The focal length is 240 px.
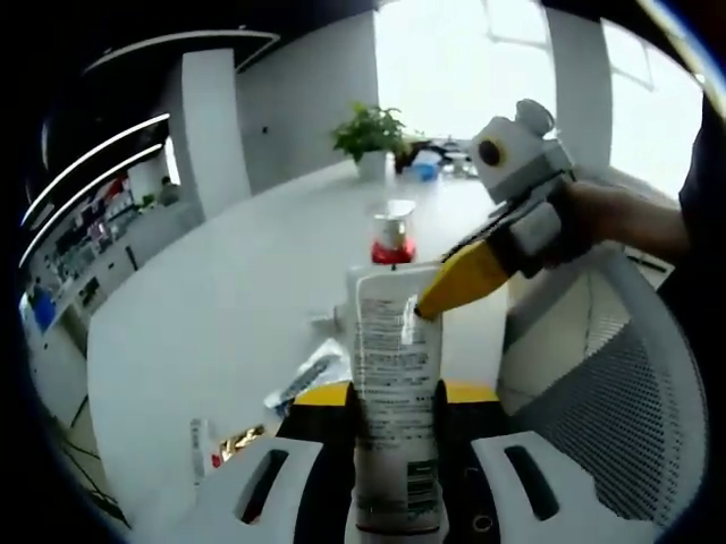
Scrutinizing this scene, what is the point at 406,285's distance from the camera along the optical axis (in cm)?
13.9

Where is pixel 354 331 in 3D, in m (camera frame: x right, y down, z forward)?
(-0.017, 0.028, 0.127)

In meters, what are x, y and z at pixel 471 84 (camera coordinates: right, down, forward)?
(0.768, -1.753, 1.537)

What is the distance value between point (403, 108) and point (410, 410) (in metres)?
2.487

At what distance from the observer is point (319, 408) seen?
3.20 inches

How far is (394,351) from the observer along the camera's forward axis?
11.7cm

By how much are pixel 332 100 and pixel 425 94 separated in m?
0.992

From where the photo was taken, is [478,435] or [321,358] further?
[321,358]

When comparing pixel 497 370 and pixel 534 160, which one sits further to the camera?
pixel 497 370

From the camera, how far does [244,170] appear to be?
2.314 meters

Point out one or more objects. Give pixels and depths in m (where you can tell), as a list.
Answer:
- potted plant (369, 134): 0.892 m
- white bottle (395, 351): 0.117 m
- white tube (394, 374): 0.110 m
- grey mesh chair (618, 397)
- white table (227, 295): 0.390 m

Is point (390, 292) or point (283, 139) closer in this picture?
point (390, 292)

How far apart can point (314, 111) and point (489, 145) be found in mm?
2772

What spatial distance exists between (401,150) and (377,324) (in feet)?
3.436

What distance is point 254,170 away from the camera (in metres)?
2.645

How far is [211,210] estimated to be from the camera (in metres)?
2.050

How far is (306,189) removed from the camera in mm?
987

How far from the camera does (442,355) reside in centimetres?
26.4
